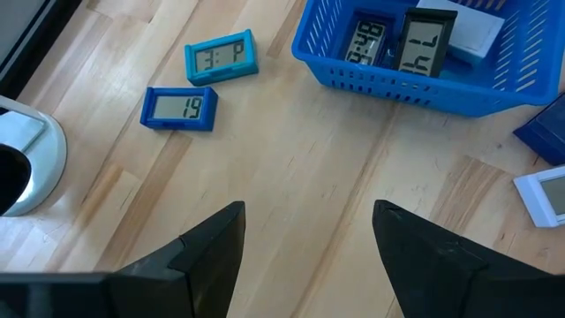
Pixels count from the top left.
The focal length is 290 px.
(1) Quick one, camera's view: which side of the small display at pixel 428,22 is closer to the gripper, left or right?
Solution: left
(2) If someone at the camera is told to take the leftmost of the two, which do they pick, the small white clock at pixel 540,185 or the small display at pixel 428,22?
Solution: the small display
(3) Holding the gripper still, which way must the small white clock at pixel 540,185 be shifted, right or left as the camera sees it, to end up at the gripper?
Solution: left
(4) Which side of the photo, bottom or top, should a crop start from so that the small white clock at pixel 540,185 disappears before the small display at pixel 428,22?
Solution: bottom
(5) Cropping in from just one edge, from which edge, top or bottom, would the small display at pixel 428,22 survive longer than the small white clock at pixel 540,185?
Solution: bottom
